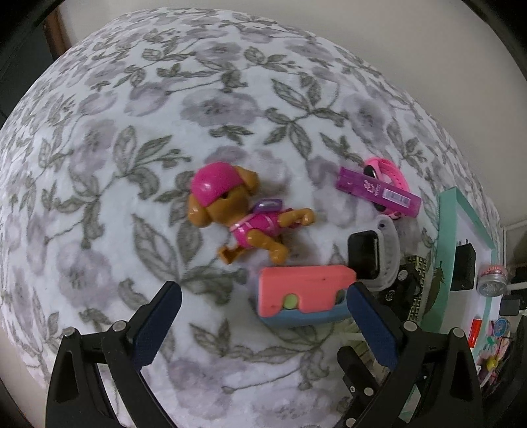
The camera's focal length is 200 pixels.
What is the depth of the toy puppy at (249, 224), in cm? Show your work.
Physical span ≈ 7.0 cm
Endpoints: (190, 185), (288, 249)
Span in pixels = √((288 − 190)² + (249 − 185)²) = 117 px
Distance = focal length × physical span / span in pixels = 200 × 7.0 / 117 = 12.0 cm
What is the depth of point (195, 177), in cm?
11.5
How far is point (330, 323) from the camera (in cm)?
14.0
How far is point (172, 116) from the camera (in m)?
0.15
